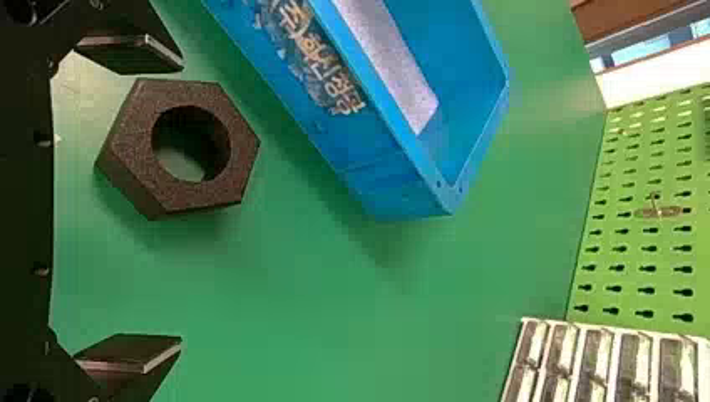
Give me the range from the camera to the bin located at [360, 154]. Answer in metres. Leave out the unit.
0.33
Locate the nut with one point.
[180, 149]
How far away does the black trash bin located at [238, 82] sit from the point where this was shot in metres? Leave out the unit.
Not found
